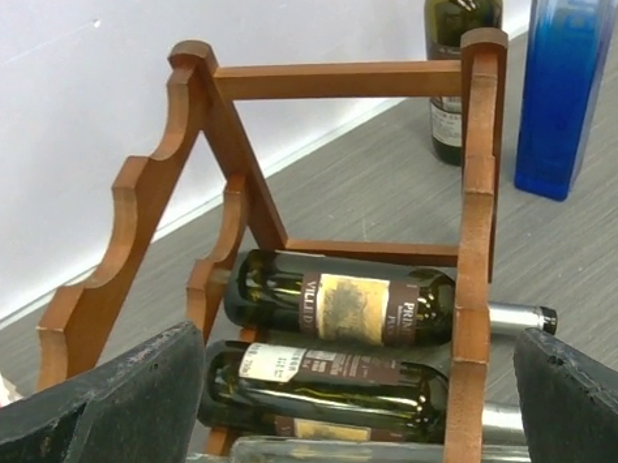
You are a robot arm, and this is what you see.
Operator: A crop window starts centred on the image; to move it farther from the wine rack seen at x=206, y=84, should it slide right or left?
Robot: right
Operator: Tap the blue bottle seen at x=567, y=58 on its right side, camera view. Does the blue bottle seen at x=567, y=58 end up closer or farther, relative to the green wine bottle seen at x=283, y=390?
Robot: closer
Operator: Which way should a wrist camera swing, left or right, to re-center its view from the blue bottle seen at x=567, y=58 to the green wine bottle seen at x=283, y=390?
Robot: left
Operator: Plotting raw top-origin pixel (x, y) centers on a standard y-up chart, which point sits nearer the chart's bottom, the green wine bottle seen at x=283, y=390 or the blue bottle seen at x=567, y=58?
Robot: the blue bottle
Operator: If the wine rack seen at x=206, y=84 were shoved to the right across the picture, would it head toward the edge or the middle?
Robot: the middle
